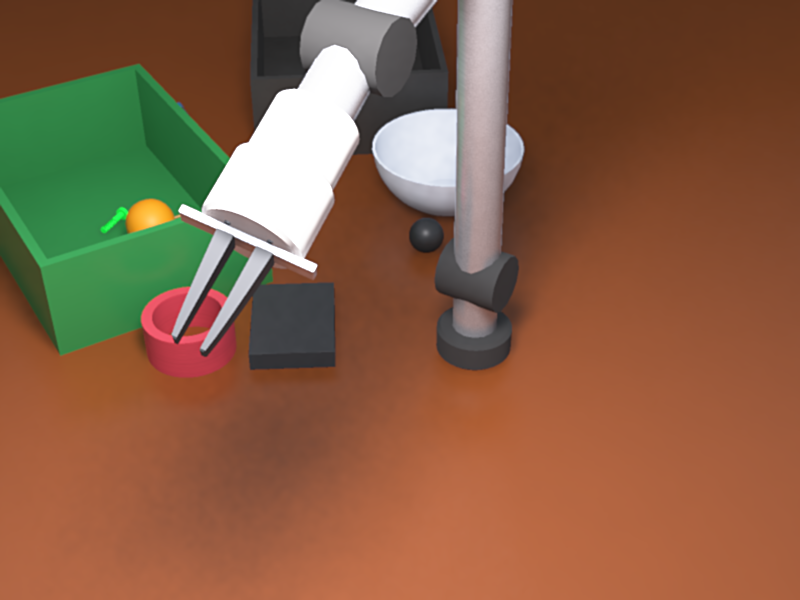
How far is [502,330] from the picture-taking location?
130.7 cm

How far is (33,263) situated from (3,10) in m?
0.916

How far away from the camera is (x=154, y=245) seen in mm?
1316

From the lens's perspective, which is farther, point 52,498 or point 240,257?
point 240,257

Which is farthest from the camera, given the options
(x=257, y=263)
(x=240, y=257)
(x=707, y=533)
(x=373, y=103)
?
(x=373, y=103)

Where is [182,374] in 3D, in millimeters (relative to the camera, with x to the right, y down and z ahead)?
(-233, 80, 1297)

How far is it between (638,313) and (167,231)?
1.764ft

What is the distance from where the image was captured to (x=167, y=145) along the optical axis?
159.0 centimetres

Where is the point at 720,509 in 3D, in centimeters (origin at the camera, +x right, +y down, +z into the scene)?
(30.4, 19.9, 115.0)

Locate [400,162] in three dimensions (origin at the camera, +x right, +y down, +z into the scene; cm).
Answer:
(0.1, -18.1, 159.6)

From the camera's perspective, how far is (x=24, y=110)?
1.555 meters

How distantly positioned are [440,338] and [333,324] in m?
0.121

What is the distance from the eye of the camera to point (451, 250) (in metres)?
1.261

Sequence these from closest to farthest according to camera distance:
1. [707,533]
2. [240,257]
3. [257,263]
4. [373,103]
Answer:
[257,263] < [707,533] < [240,257] < [373,103]

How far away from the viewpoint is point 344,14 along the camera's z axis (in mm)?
915

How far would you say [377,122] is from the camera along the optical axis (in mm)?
1636

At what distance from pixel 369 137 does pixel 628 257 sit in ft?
1.319

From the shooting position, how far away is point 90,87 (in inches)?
62.47

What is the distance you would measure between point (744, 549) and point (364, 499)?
35.5cm

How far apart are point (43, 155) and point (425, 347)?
0.615 meters

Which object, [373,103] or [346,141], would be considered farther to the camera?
[373,103]

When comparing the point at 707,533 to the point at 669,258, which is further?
the point at 669,258

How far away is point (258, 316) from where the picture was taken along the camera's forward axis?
4.415ft
